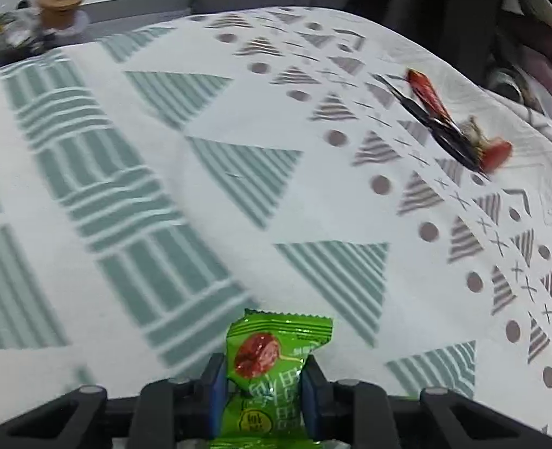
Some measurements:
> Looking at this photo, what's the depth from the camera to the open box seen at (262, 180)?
I don't see an open box.
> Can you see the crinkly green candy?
Yes
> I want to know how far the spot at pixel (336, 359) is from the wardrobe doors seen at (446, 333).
I'd need a view that shows the wardrobe doors, and this one doesn't.
